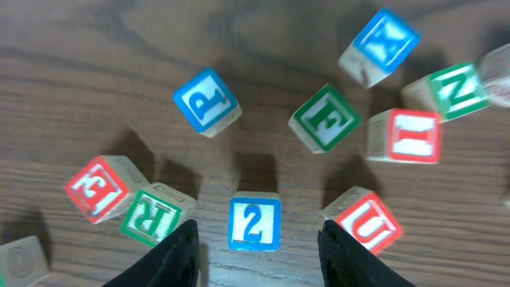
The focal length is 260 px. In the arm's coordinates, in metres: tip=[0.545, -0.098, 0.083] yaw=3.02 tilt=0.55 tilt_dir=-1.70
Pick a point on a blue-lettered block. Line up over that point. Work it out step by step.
Blue-lettered block: at (256, 206)
Going straight down, the gripper lands at: (254, 211)
Offset right in the image ≈ 0.001 m
Offset up in the image ≈ 0.002 m
Image right, in the arm's axes = (cos(yaw), sin(yaw)) = (cos(3.02), sin(3.02)) = (-0.993, 0.121)
Image up, in the arm's axes = (-sin(yaw), cos(yaw)) = (-0.121, -0.993)
Move = offset right × image right + offset up × image up = 0.001 × (-0.993, 0.121) + 0.002 × (-0.121, -0.993) = (-0.001, -0.002) m
New position = tip + move = (0.545, -0.098) + (-0.001, -0.002) = (0.544, -0.100) m
Length of the move = √((-0.001)² + (-0.002)²) = 0.002 m
Lined up before moving (within 0.02 m)? 0.002 < 0.02, so yes
